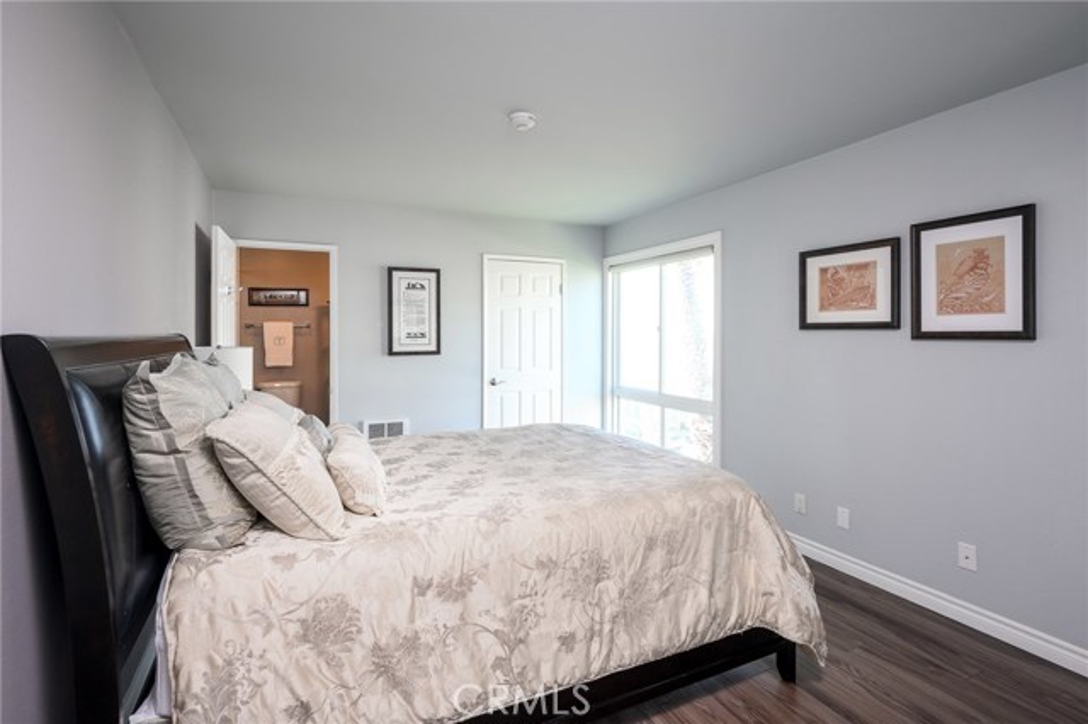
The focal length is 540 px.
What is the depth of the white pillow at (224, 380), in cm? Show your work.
Opposite edges: (209, 354), (241, 402)
Physical span ~ 20.8 cm
Span in pixels = sqrt((241 - 209)**2 + (402 - 354)**2) = 58 px
Distance = focal length * physical span / span in pixels = 540 * 20.8 / 58 = 193.7 cm
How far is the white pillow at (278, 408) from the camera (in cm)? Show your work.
Opposite edges: (244, 391), (303, 417)
Physical span ~ 26.4 cm
Span in pixels = sqrt((303 - 244)**2 + (417 - 391)**2) = 64 px
Distance = focal length * physical span / span in pixels = 540 * 26.4 / 64 = 222.8 cm
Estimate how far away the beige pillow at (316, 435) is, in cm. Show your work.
Opposite edges: (303, 414), (330, 450)
Physical span ~ 18.2 cm
Span in pixels = sqrt((330 - 303)**2 + (450 - 414)**2) = 45 px
Distance = focal length * physical span / span in pixels = 540 * 18.2 / 45 = 218.4 cm
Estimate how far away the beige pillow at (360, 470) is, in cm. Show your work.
Opposite edges: (337, 424), (376, 516)
Physical span ~ 32.3 cm
Span in pixels = sqrt((376 - 337)**2 + (516 - 424)**2) = 100 px
Distance = focal length * physical span / span in pixels = 540 * 32.3 / 100 = 174.4 cm
